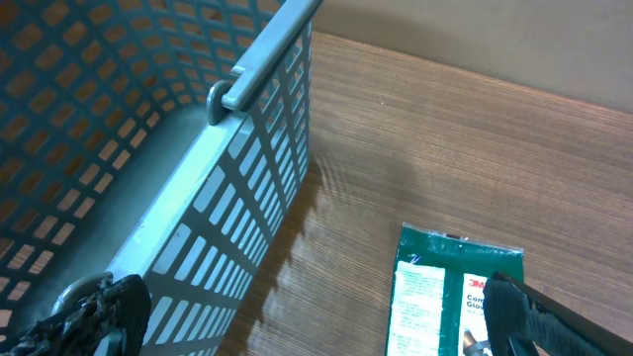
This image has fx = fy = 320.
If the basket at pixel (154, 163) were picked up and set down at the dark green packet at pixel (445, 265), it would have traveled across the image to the right.
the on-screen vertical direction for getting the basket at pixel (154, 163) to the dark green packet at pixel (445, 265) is down
